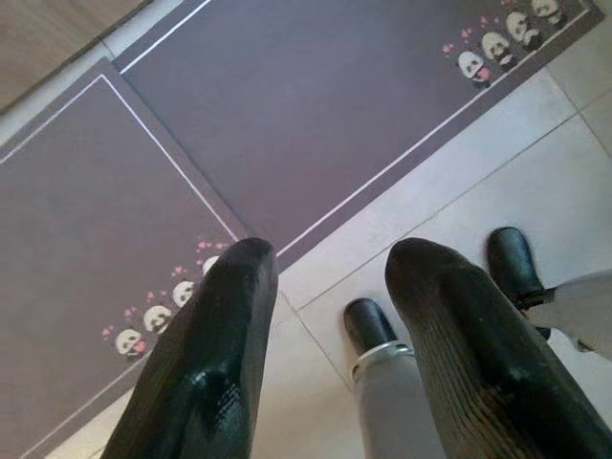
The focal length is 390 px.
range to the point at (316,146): 650 millimetres.
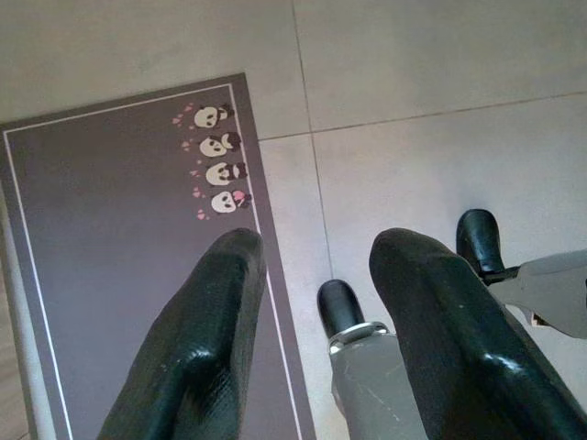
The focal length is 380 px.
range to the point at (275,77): 655 millimetres.
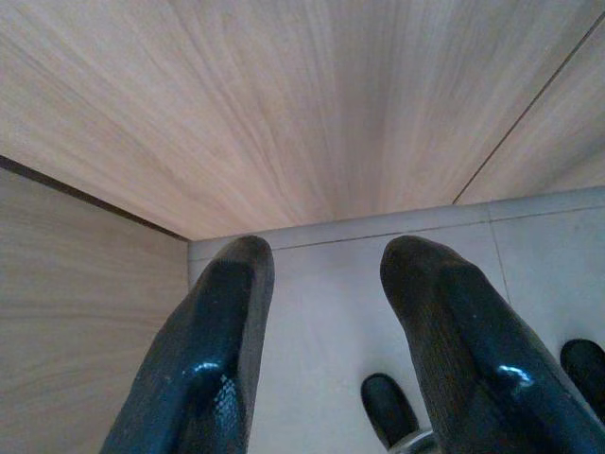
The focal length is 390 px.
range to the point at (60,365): 392 millimetres.
